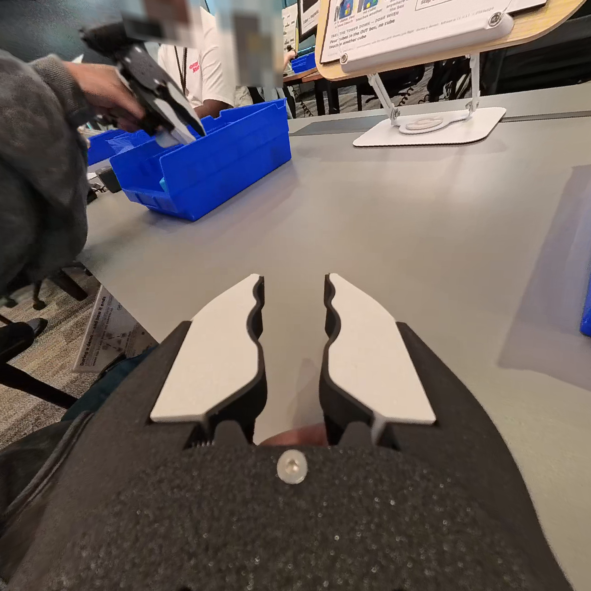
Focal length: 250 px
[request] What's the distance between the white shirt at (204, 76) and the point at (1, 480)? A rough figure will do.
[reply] Somewhere around 1452 millimetres.
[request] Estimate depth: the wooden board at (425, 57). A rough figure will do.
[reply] Roughly 333 millimetres from the viewpoint.
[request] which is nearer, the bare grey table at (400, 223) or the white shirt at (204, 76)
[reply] The bare grey table is the nearer one.
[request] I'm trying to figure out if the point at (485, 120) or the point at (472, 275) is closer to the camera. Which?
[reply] That's the point at (472, 275).
